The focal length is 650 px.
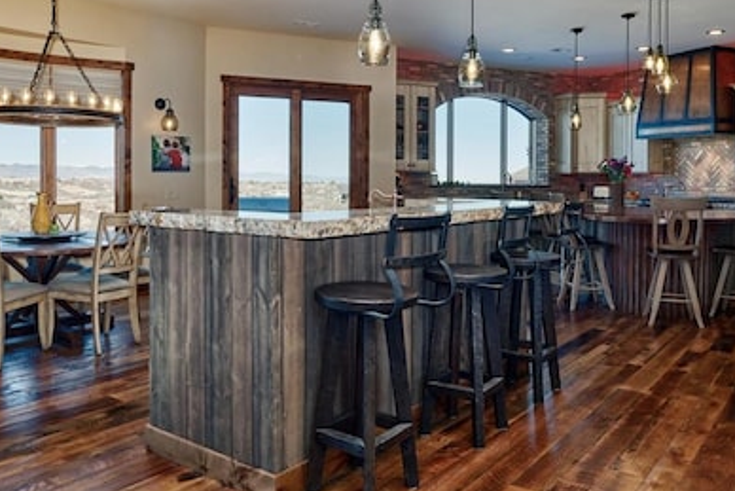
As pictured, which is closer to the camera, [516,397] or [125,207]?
[516,397]

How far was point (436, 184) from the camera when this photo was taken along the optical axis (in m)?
8.57

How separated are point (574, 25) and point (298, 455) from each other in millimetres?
5585

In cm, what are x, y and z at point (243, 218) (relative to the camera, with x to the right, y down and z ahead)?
(-46, -10, 242)

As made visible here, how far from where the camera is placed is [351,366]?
2.69 metres

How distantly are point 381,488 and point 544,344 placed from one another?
1598 millimetres

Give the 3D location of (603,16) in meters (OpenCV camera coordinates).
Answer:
(2.31, -2.24, 6.13)

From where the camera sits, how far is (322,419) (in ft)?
8.27

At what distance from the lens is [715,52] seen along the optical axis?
750 centimetres

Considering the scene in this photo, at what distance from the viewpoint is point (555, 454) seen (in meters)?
2.81

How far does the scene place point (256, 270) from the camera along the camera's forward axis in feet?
7.98

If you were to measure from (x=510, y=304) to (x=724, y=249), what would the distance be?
2690 mm

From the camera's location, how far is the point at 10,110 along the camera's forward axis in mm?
3935

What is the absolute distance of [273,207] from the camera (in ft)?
24.6

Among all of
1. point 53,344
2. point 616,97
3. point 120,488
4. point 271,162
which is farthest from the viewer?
point 616,97

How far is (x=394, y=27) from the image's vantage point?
21.8ft

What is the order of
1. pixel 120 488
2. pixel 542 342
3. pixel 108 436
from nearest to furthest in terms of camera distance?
pixel 120 488
pixel 108 436
pixel 542 342

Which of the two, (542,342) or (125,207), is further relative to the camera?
(125,207)

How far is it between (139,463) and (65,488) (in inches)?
11.6

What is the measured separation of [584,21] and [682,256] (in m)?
2.73

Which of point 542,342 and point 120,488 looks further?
point 542,342

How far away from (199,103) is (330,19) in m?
1.65

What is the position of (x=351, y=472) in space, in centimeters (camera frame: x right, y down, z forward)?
(-6, 90, 268)
